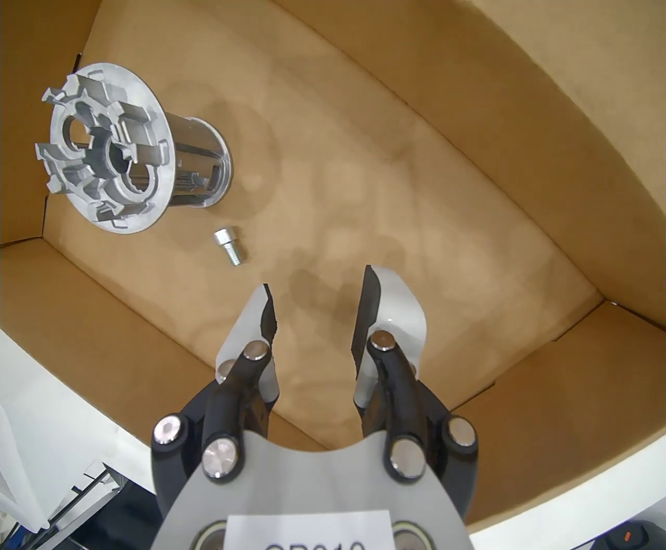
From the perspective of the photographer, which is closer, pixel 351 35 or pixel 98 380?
pixel 351 35

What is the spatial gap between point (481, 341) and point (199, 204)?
0.556ft

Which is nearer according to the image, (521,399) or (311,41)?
(311,41)

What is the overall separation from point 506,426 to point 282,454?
12.7cm

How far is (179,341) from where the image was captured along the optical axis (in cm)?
17.9

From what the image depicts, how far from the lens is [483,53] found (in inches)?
2.11

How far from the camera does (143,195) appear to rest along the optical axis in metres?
0.086

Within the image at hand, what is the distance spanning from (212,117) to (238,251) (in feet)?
0.233

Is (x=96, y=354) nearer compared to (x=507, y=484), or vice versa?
(x=507, y=484)

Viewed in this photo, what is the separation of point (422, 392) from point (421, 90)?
0.106m

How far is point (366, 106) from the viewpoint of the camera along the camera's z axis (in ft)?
0.357

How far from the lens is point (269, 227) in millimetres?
138

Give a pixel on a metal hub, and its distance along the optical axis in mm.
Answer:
(120, 157), 89 mm

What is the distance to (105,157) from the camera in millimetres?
86

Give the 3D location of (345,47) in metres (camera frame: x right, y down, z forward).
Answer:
(0.010, -0.094, 0.096)

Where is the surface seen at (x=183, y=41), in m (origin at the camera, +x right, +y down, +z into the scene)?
(-0.068, -0.117, 0.113)

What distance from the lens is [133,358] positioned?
15.6 centimetres

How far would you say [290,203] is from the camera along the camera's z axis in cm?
13.1

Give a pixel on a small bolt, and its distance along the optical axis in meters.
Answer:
(229, 247), 0.140 meters
